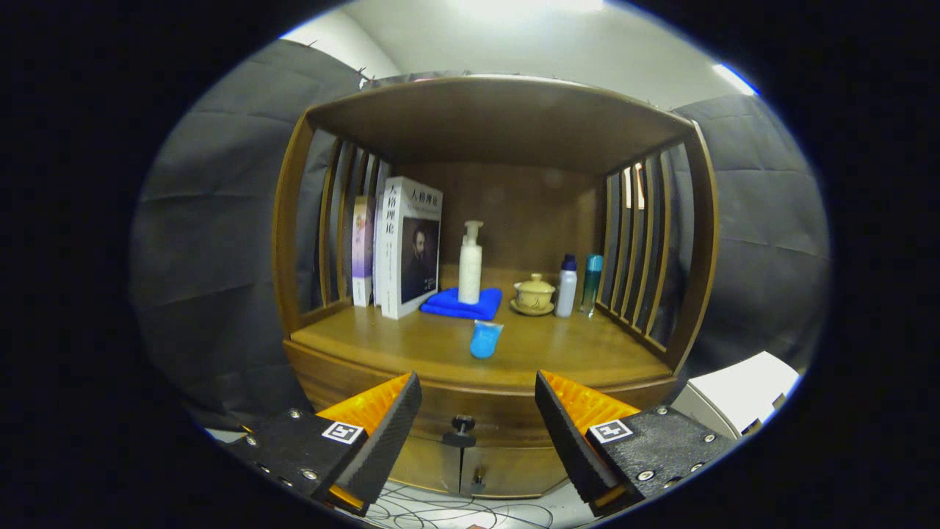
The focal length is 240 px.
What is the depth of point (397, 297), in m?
0.37
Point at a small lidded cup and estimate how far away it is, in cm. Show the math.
Location: (534, 294)
Endpoints: (515, 293), (552, 296)
Apparent size = √((552 - 515)² + (296 - 293)²) = 37 px
True size ≈ 6.8 cm
Distance from the camera = focal length · true size / apparent size = 240 · 6.8 / 37 = 44.1 cm
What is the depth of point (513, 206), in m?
0.52
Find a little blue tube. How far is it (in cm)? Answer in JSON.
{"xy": [484, 339], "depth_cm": 27.8}
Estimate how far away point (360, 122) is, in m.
0.27
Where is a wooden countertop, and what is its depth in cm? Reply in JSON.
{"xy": [580, 353], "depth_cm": 28.5}
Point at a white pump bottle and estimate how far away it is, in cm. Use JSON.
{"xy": [470, 264], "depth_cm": 44.4}
